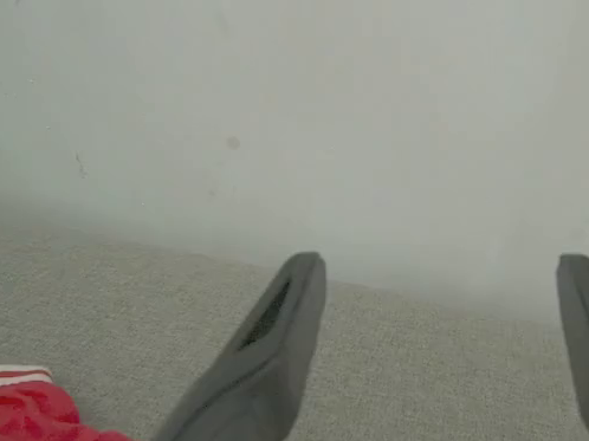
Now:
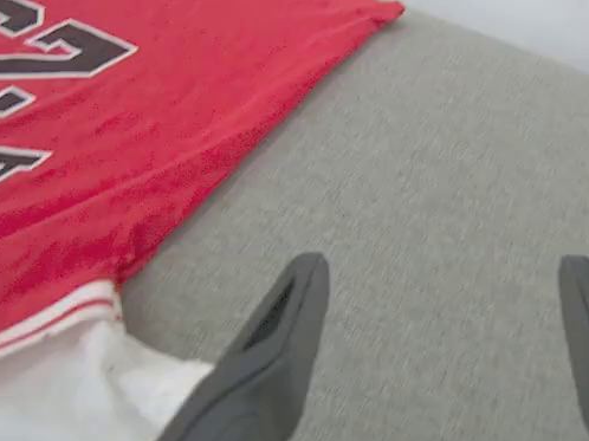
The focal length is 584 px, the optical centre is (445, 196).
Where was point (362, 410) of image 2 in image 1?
out of view
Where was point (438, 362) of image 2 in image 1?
out of view
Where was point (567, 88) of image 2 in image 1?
[421, 341]
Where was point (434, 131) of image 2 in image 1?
out of view
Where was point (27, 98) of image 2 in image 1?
out of view
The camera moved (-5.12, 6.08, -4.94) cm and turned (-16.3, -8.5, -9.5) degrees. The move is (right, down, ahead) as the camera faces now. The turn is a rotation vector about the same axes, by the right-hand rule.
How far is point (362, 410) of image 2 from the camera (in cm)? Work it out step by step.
In image 1: out of view, so can't triangulate
Depth ≈ 21.2 cm
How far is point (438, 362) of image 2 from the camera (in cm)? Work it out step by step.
In image 1: out of view, so can't triangulate
Depth ≈ 23.0 cm
